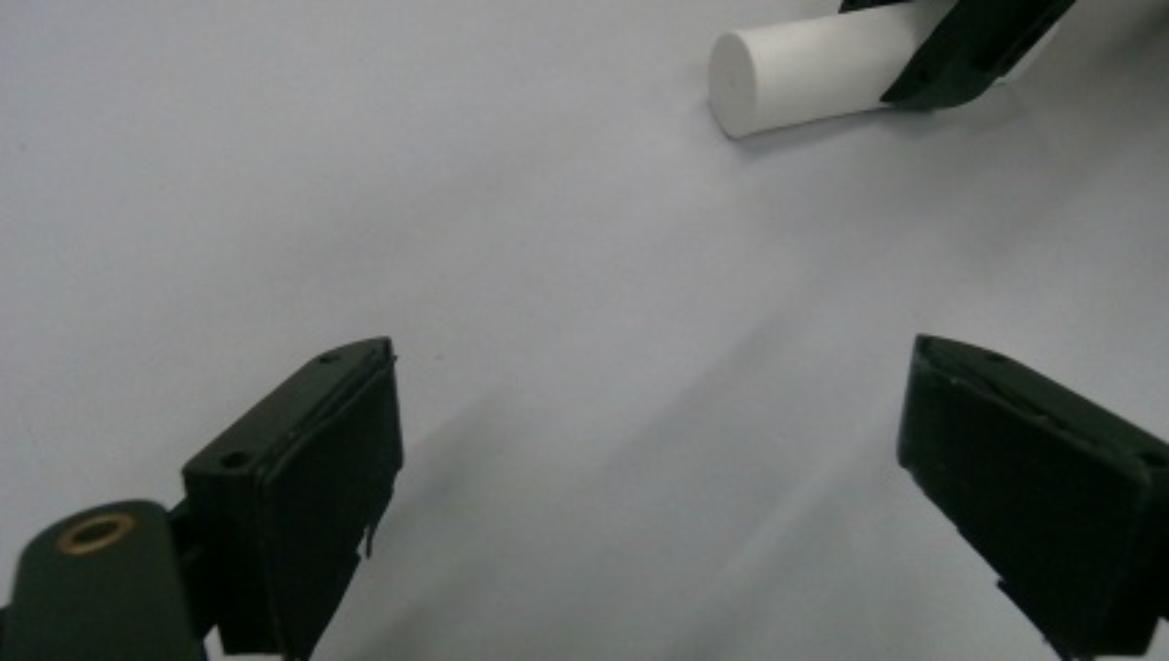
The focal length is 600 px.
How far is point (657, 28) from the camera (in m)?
0.176
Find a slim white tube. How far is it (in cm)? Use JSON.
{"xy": [800, 72], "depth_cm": 14.6}
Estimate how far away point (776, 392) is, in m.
0.128
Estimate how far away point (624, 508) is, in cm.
11.6
